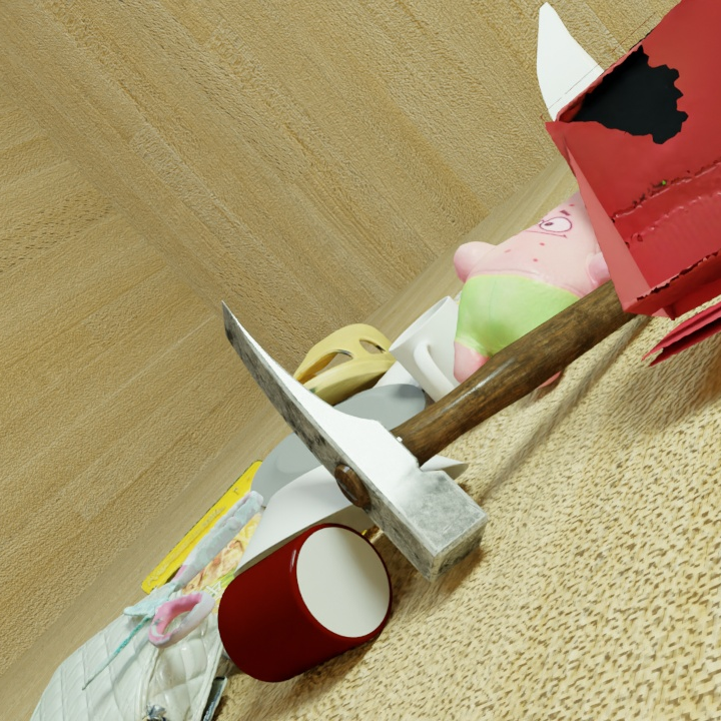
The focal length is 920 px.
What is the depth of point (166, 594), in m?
0.620
